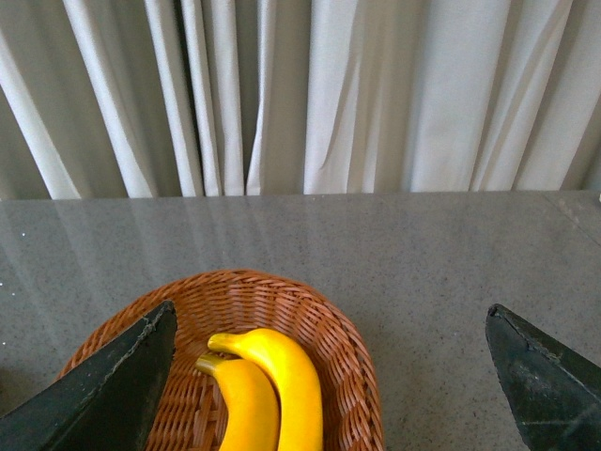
Q: Need to align with the banana at (276, 352): what's my horizontal and vertical correction? Report lengths in millimetres. No need to be exact.
A: 29 to the left and 180 down
Q: Relative to the gripper, is the basket at (242, 300) on the left? Write 1 for yes and 0 for no.
A: 1
Q: Along the direction of approach, how far does the basket at (242, 300) lie ahead of the tips? Report lengths in millimetres. No need to be exact. Number only.
A: 214
Q: Along the approach vector, what's the offset from the TCP to the banana at (276, 352)? Report lengths in millimetres. No need to be exact. Number only.
A: 147
